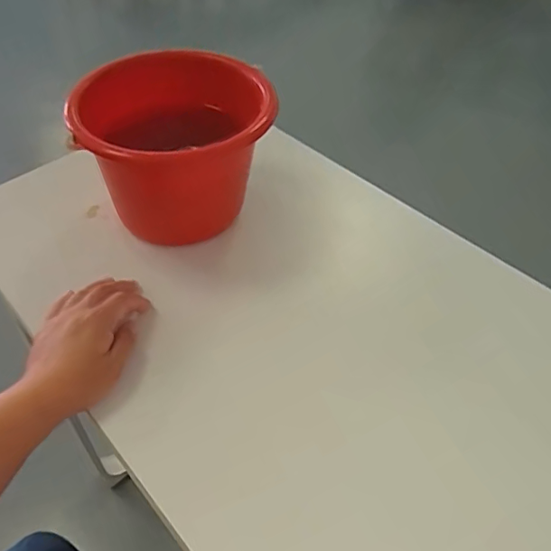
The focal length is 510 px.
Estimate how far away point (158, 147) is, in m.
0.453
